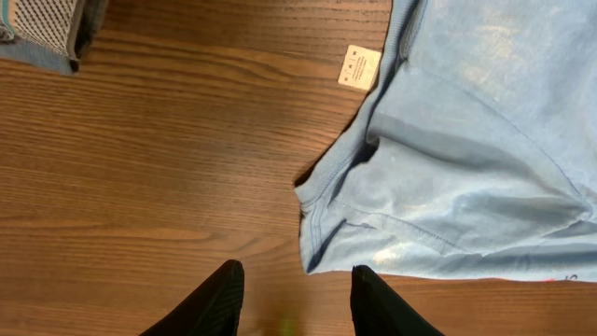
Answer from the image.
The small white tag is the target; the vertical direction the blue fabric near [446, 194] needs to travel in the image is up.
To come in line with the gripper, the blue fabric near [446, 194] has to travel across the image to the left.
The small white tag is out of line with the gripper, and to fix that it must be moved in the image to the left.
